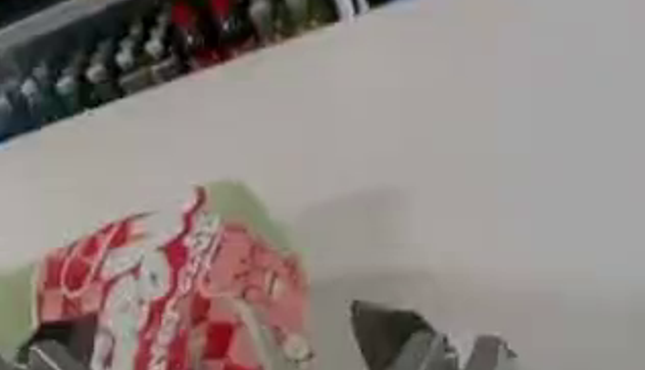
Q1. For this image, determine the depth of point (464,187). [centimeters] A rough figure will do. Tell me briefly.
A1. The estimated depth of point (464,187) from the camera is 32 cm.

Q2. For this image, determine the depth of point (23,76). [centimeters] A rough figure will do. Tell me briefly.
A2. The estimated depth of point (23,76) from the camera is 139 cm.

Q3. For this image, determine the depth of point (286,35). [centimeters] A rough figure will do. Tell me briefly.
A3. The estimated depth of point (286,35) from the camera is 126 cm.

Q4. For this image, determine the depth of point (309,342). [centimeters] A rough figure will do. Tell me briefly.
A4. The estimated depth of point (309,342) from the camera is 27 cm.

Q5. For this image, determine the depth of point (588,293). [centimeters] A rough figure will do. Tell me briefly.
A5. The estimated depth of point (588,293) from the camera is 25 cm.

Q6. For this image, determine the depth of point (284,105). [centimeters] A rough figure will do. Tell me briefly.
A6. The estimated depth of point (284,105) from the camera is 44 cm.

Q7. What's the z-distance of point (280,207) from the camera? [centimeters] A rough figure will do. Tell me briefly.
A7. The range from the camera to point (280,207) is 35 cm.

Q8. Distance between point (280,207) and point (284,105) please
[centimeters] A rough figure will do. Tell me briefly.
A8. Taking depth into account, point (280,207) and point (284,105) are 11 cm apart.

